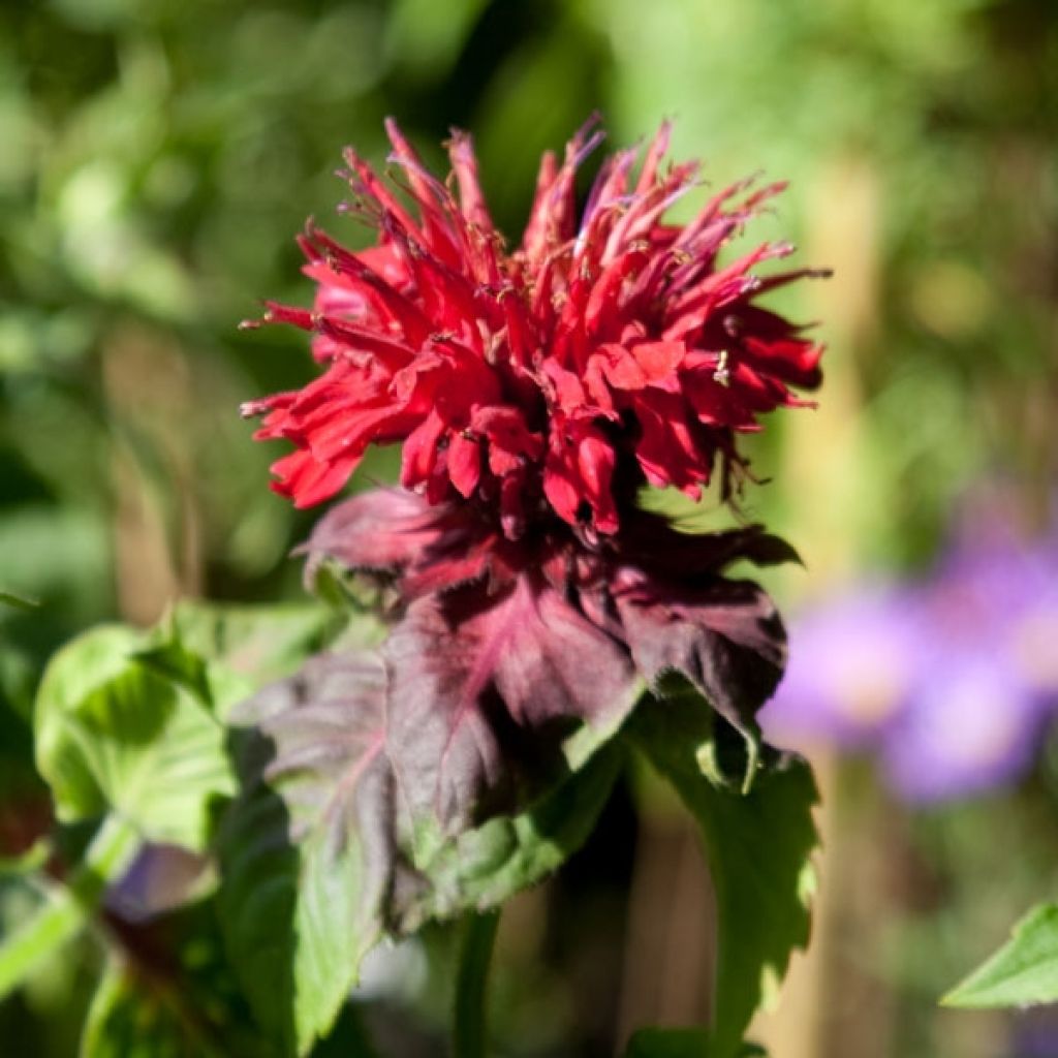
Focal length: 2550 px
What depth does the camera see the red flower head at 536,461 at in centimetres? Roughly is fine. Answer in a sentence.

Measured from the camera, the red flower head at 536,461 is 24cm away.

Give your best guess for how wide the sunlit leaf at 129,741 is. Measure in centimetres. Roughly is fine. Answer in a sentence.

The estimated width of the sunlit leaf at 129,741 is 2cm.

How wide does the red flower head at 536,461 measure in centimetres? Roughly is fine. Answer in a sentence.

The breadth of the red flower head at 536,461 is about 5cm.

